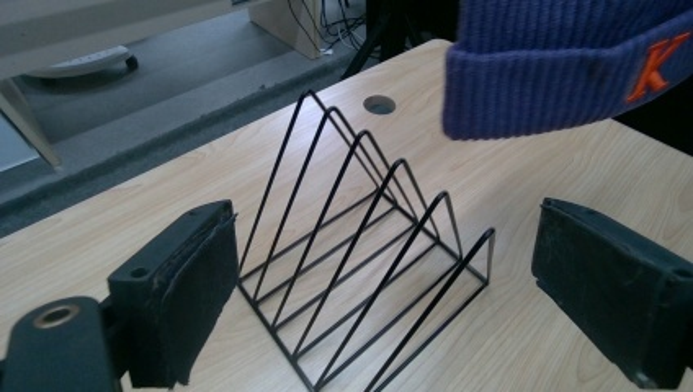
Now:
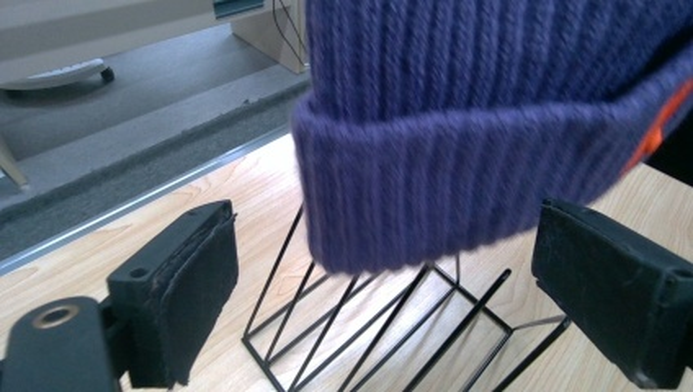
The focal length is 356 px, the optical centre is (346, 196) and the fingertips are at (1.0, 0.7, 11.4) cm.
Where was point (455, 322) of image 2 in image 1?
[435, 274]
